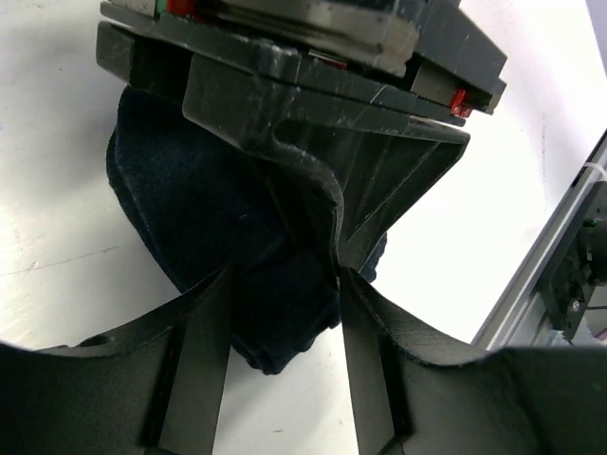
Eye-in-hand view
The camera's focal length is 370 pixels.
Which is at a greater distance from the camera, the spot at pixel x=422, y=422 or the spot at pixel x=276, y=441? spot at pixel x=276, y=441
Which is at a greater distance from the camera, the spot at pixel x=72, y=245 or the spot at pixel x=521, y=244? spot at pixel x=521, y=244
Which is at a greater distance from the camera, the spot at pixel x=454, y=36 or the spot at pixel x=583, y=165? spot at pixel x=583, y=165
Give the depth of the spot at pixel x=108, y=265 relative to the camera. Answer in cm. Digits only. 13.9
